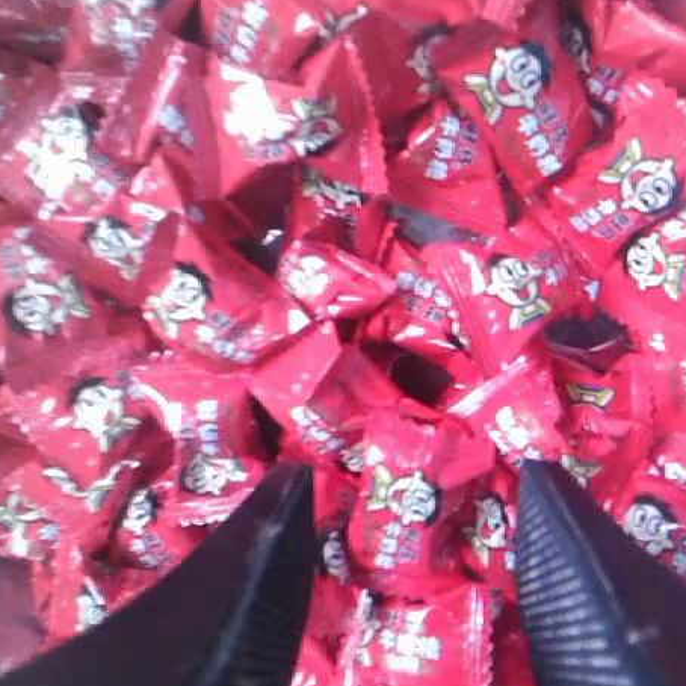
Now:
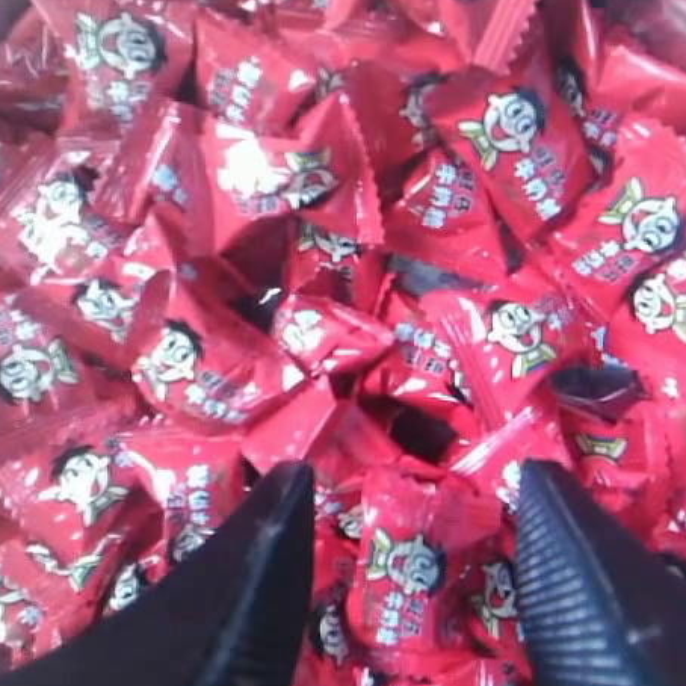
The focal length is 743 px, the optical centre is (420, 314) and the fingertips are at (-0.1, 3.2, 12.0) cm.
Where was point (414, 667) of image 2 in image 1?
[410, 589]
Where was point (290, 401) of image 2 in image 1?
[296, 343]
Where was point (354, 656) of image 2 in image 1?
[354, 578]
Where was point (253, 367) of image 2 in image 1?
[260, 310]
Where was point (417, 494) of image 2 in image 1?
[416, 435]
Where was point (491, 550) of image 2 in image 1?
[483, 487]
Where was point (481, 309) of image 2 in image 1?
[481, 262]
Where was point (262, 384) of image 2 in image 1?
[269, 326]
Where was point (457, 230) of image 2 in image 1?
[459, 182]
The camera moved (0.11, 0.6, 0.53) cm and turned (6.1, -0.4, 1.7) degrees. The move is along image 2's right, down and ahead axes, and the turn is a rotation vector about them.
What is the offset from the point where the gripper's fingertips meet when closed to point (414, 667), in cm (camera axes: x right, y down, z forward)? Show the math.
Same point in image 1: (410, 589)
Lens distortion: small, but the parallax is too slight for a reliable depth
Depth by eye: about 14.6 cm
Right of the camera = (x - centre x) * depth / focal length = (414 - 420) * 14.6 / 743 = -0.1 cm
Down from the camera = (y - centre y) * depth / focal length = (667 - 314) * 14.6 / 743 = 6.9 cm
Offset = (right, down, depth) - fingertips = (-0.1, 6.9, 14.6) - (-0.1, 3.2, 12.0) = (0.0, 3.7, 2.6) cm
Would closing now pinch that exact spot? no
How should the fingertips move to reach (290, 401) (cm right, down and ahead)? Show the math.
Same point in image 1: (296, 343)
Lens distortion: small
Without the rotation = (296, 343) rotated by (-6.1, 0.4, -1.7) degrees = (302, 426)
Parallax in y = 426 - 401 = 25 px
Pixels from centre = 426 - 314 = 112 px
Depth = (focal length * move down - pixels from centre * move ahead) / parallax = (743 * 0.6 - 112 * 0.53) / 25 = (445.8 - 59.36) / 25 = 386.44 / 25 = 15.5 cm
Right of the camera = (x - centre x) * depth / focal length = (290 - 420) * 15.5 / 743 = -2.7 cm
Down from the camera = (y - centre y) * depth / focal length = (401 - 314) * 15.5 / 743 = 1.8 cm
Offset = (right, down, depth) - fingertips = (-2.7, 1.8, 15.5) - (-0.1, 3.2, 12.0) = (-2.6, -1.4, 3.5) cm
Would closing now pinch that exact spot? no
